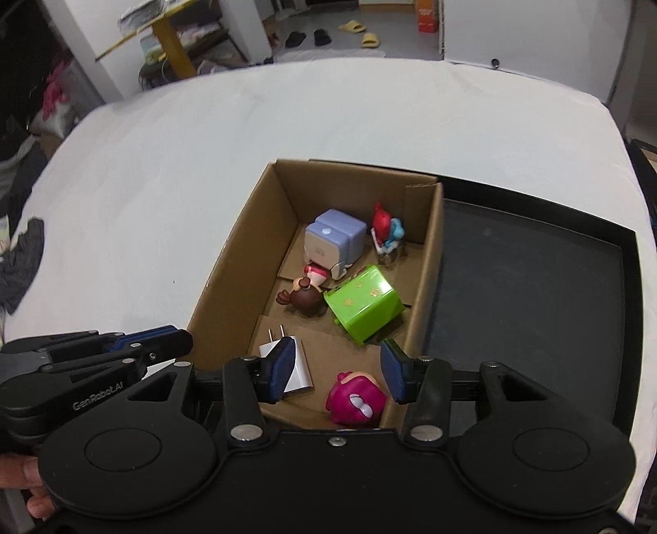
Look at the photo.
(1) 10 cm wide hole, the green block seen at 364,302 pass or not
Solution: Yes
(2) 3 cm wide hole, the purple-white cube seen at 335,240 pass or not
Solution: No
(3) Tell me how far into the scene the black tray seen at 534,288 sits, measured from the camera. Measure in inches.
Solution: ~10.5 in
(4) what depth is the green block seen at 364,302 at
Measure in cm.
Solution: ~24.0 cm
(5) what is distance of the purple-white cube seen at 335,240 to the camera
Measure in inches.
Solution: ~10.5 in
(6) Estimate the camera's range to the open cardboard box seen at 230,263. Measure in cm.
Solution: ~23.9 cm
